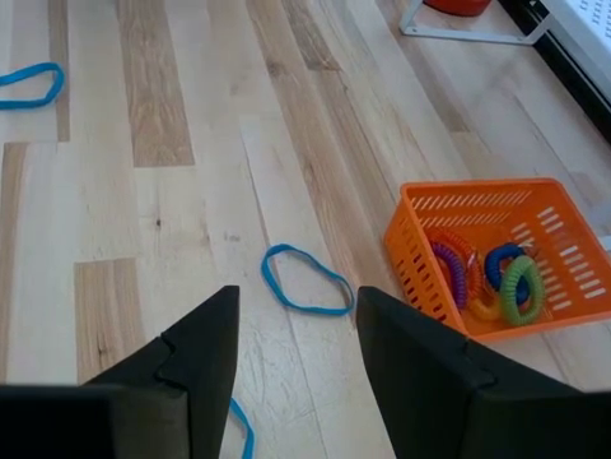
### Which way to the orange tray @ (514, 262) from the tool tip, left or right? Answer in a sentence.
Relative to my fingers, the orange tray @ (514, 262) is on my right.

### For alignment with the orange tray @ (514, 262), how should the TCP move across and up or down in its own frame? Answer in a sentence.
To center the orange tray @ (514, 262) on the tool axis, the gripper moves 177 mm right and 71 mm down.

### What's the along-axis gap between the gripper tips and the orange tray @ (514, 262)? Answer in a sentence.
Only counting the approach direction, the orange tray @ (514, 262) is forward of the fingertip plane by 183 mm.

